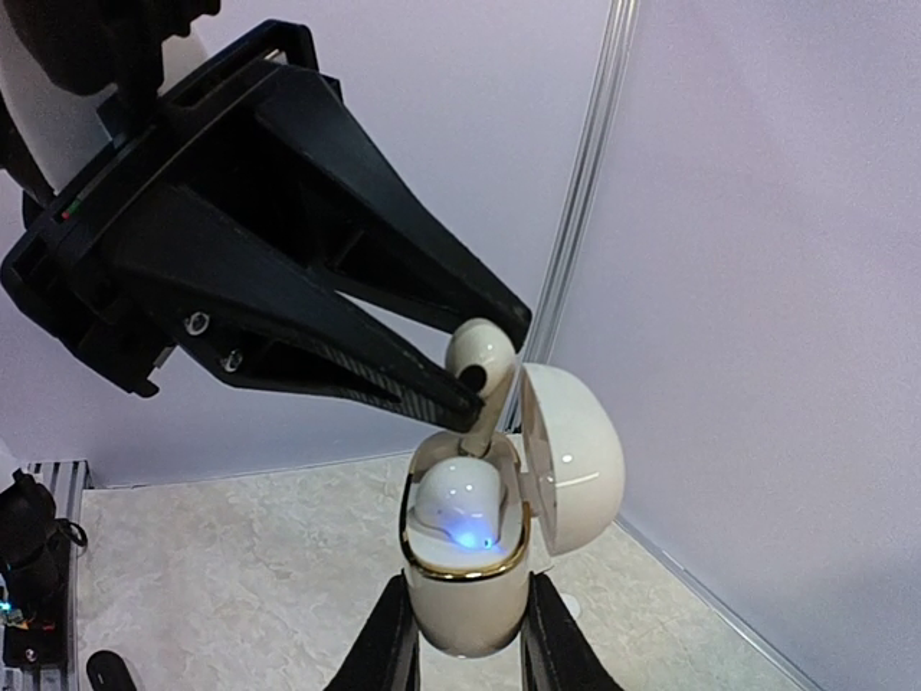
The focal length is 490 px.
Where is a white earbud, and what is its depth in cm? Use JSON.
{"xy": [458, 495], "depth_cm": 7.4}
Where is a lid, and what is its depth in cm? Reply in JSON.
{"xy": [573, 478], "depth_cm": 7.2}
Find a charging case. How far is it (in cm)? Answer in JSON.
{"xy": [468, 593], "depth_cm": 6.8}
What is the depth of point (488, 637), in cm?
7.3
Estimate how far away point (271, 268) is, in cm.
8.6
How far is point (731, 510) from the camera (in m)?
0.559
